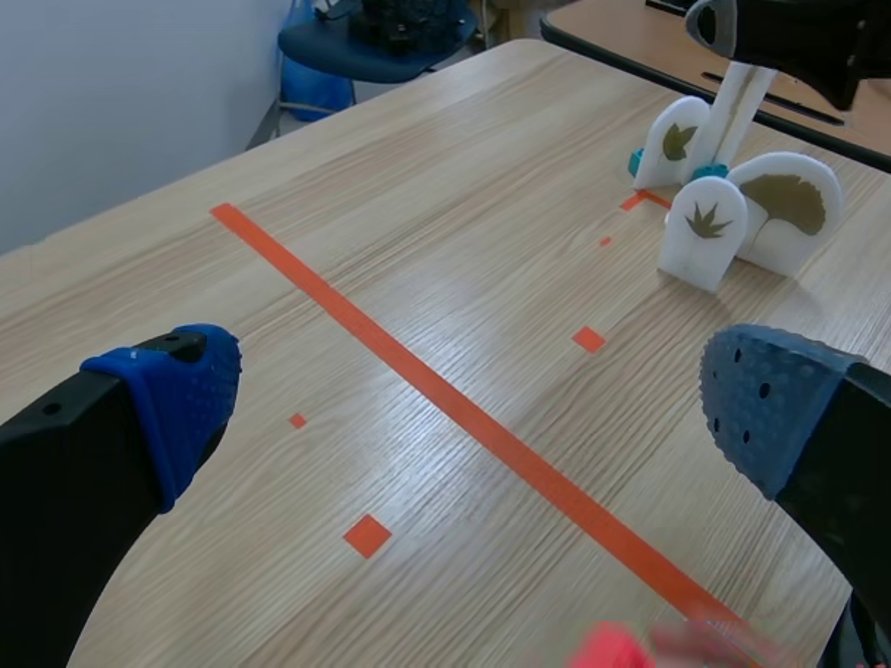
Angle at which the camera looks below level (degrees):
48°
